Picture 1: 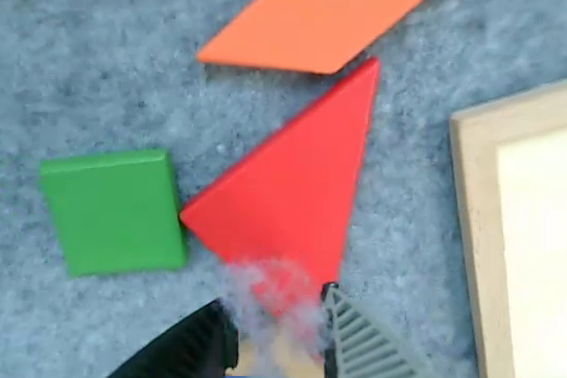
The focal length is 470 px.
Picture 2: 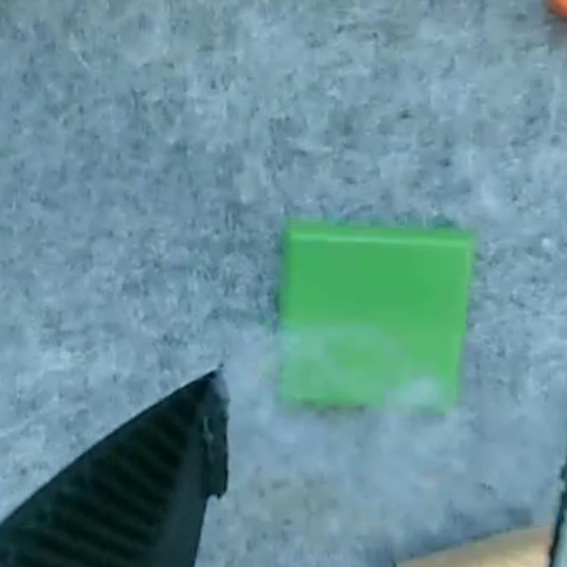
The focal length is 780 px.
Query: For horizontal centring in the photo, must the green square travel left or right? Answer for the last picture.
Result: left
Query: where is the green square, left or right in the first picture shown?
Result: left
